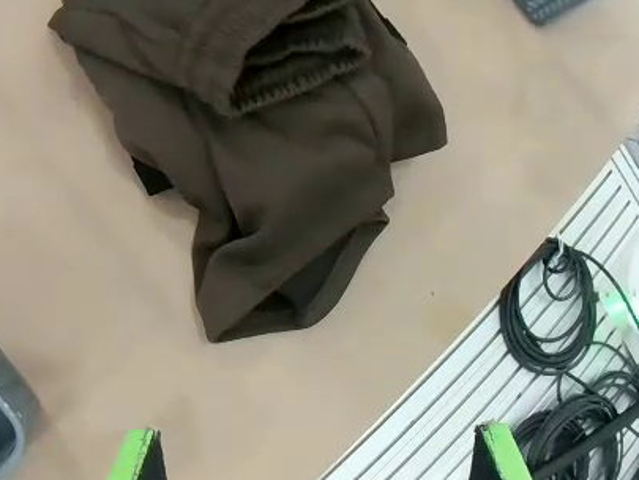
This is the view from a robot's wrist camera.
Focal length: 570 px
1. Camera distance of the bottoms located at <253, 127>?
Depth: 15.0 inches.
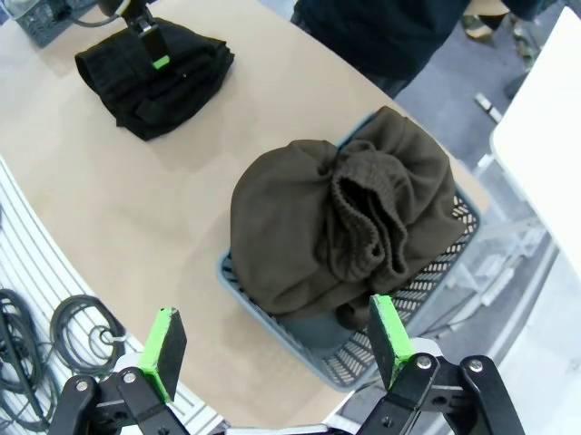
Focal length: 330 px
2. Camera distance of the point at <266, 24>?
Depth: 22.5 inches.
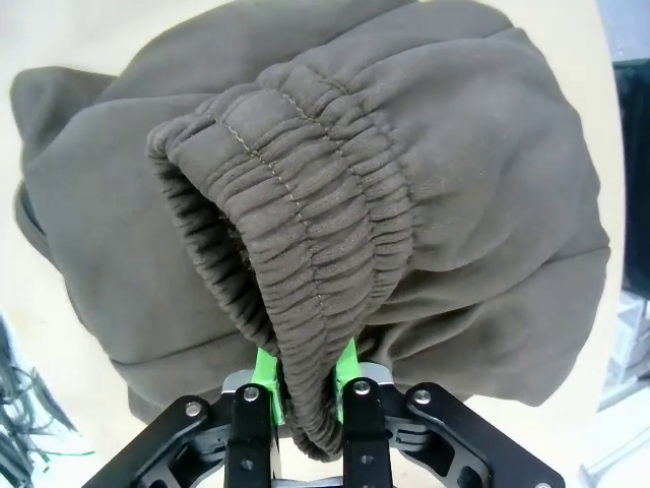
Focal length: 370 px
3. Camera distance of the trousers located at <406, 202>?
Depth: 4.2 inches.
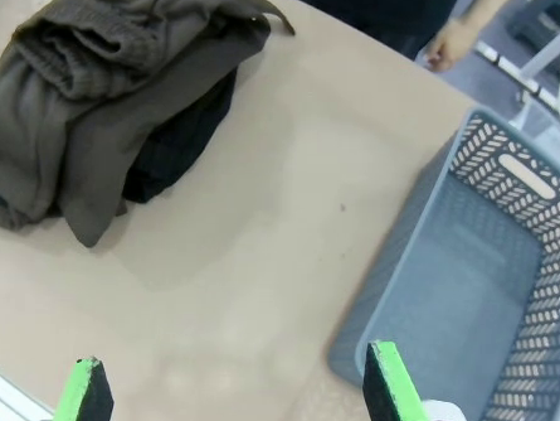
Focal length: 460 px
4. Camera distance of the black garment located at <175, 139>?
Depth: 16.8 inches.
